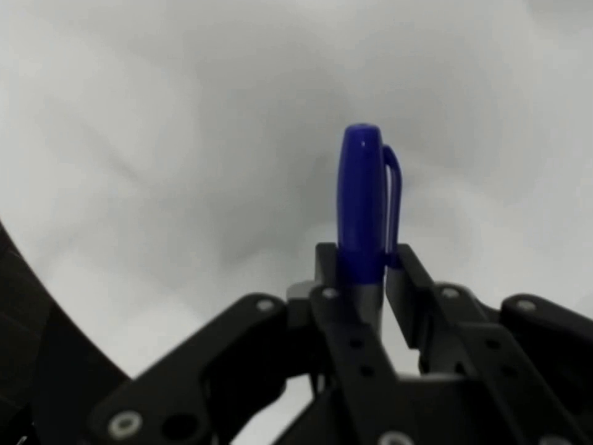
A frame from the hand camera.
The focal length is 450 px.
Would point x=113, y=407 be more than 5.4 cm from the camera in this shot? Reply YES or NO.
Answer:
YES
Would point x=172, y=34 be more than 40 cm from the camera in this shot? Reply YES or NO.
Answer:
NO
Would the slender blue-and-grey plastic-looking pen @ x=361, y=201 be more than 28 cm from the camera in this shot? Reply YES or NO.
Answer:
NO
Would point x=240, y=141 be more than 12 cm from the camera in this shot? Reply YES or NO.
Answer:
YES
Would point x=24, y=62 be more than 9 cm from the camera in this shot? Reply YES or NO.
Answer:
YES
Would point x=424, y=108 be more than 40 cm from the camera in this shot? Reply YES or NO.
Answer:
NO
